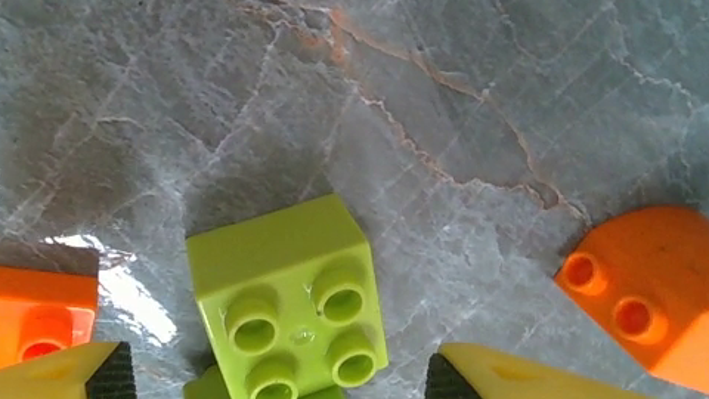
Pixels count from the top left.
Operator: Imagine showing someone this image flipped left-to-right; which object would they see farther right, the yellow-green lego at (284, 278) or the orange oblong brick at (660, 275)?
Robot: The yellow-green lego
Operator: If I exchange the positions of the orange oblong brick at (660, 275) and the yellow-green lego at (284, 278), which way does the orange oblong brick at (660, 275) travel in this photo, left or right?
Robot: Left
